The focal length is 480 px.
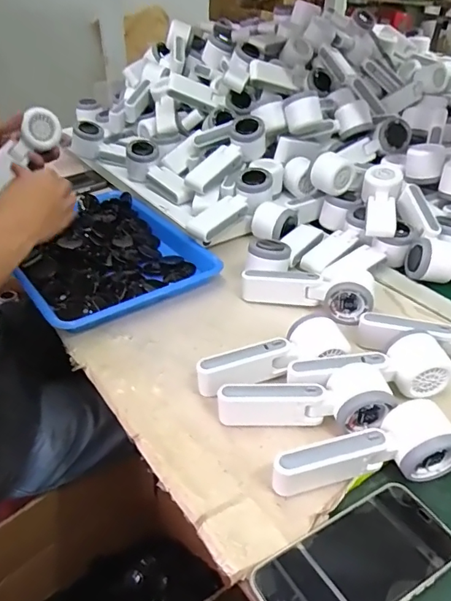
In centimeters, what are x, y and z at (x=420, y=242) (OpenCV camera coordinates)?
(27.4, -8.1, 69.6)

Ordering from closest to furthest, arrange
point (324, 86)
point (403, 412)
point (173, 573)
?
1. point (403, 412)
2. point (173, 573)
3. point (324, 86)

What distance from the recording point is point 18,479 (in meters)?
0.640

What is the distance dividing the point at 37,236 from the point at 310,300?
1.159ft

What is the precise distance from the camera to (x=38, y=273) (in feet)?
2.179

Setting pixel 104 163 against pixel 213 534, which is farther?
pixel 104 163

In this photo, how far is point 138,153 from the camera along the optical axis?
2.928ft

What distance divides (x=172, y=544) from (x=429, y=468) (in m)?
0.663

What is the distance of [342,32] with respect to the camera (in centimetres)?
108.8

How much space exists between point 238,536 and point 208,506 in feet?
0.129

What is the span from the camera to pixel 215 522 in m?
0.393

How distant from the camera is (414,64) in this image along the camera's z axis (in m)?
1.184

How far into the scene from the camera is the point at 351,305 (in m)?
0.605

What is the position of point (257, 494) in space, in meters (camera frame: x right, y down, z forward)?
(0.028, 0.173, 0.418)

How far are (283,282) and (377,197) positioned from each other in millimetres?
245

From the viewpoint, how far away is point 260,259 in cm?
66.1

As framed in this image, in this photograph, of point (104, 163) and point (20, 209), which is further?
point (104, 163)

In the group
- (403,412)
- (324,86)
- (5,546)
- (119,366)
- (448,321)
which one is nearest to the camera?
(403,412)

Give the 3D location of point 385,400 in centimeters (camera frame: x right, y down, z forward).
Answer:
(14.9, 9.5, 45.0)

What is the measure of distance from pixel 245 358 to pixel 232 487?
0.137m

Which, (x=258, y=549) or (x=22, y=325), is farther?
(x=22, y=325)

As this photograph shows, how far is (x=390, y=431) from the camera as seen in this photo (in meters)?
0.430

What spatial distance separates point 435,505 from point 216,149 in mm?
650
